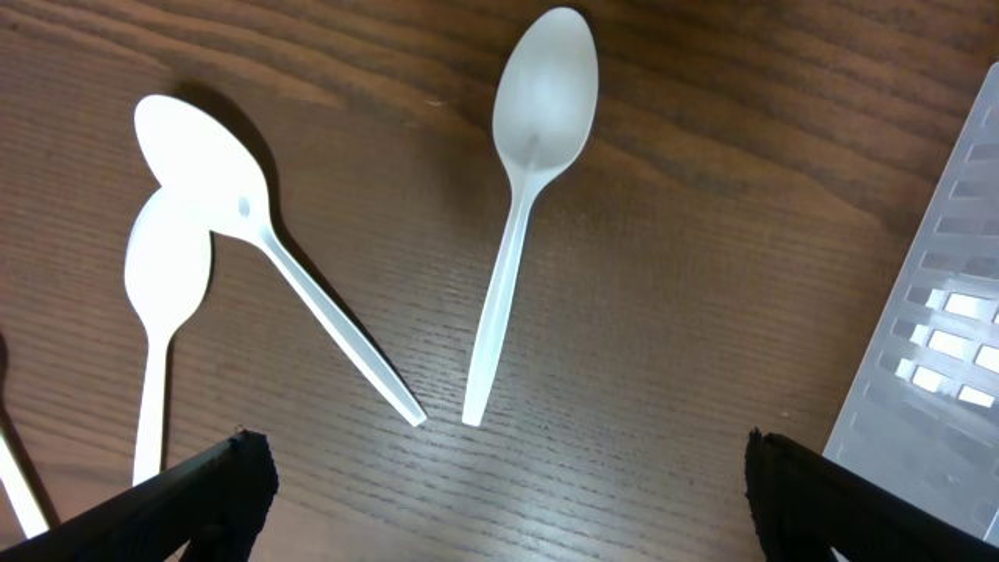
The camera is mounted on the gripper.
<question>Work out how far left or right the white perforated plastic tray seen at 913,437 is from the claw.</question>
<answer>My estimate is 14.4cm to the right.</answer>
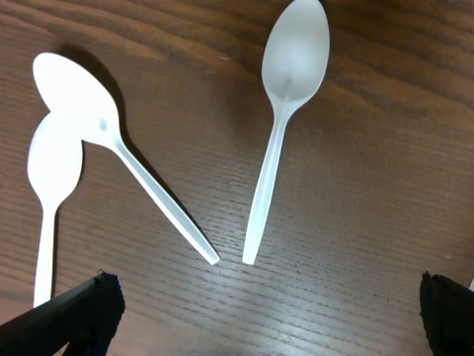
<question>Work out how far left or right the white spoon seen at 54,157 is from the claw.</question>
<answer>My estimate is 14.3cm to the left.</answer>
